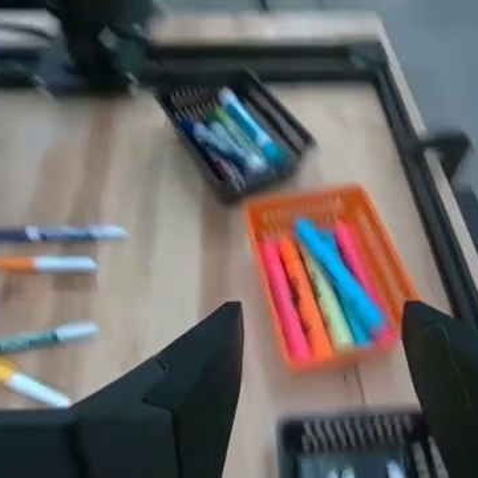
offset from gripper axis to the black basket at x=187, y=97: left by 0.117 meters, then up by 0.036 meters
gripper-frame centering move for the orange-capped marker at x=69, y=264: left by 0.202 meters, then down by 0.101 meters
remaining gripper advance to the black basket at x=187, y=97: 0.413 meters
